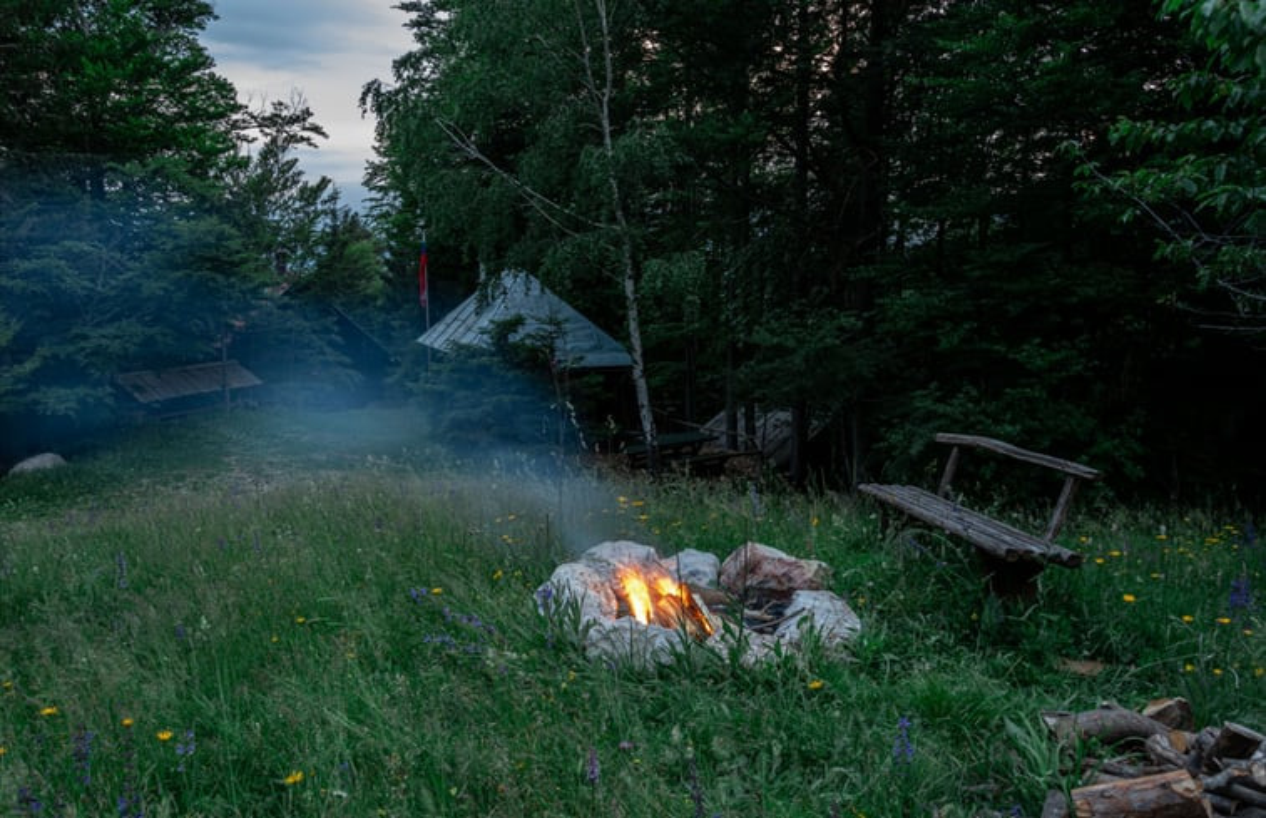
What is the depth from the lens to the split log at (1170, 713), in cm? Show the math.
Edges: (1141, 714), (1192, 710)
True span parallel to the image plane ≈ 20.3 cm
Apparent span = √((1192 − 1141)² + (714 − 710)²) = 51 px
Focal length ≈ 760 px
Distance = focal length × true span / apparent span = 760 × 20.3 / 51 = 302.5 cm
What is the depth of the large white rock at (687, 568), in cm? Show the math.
Edges: (661, 560), (719, 574)
True span parallel to the image plane ≈ 38.3 cm
Apparent span = √((719 − 661)² + (574 − 560)²) = 60 px
Distance = focal length × true span / apparent span = 760 × 38.3 / 60 = 485.1 cm
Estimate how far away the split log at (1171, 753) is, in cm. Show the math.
Edges: (1151, 736), (1195, 772)
True span parallel to the image plane ≈ 20.6 cm
Apparent span = √((1195 − 1151)² + (772 − 736)²) = 57 px
Distance = focal length × true span / apparent span = 760 × 20.6 / 57 = 274.7 cm
